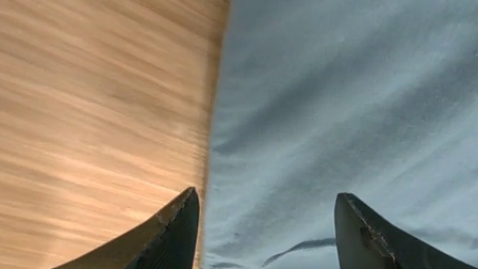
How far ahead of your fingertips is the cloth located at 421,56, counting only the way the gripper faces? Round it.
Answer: 5cm
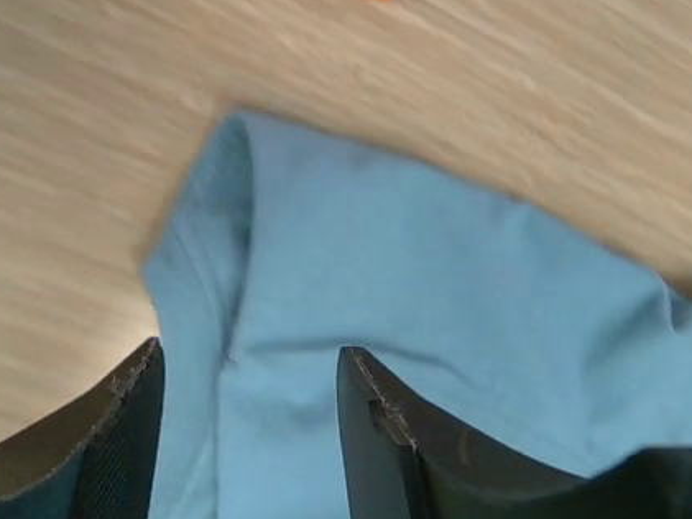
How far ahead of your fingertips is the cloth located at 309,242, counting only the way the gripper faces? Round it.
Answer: 9cm
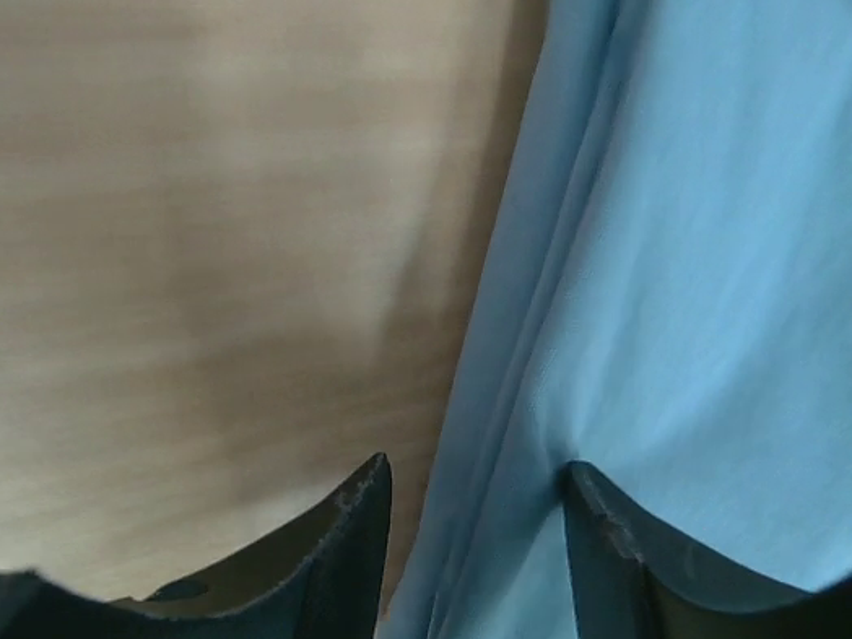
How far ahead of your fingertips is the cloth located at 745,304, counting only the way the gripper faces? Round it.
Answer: 5cm
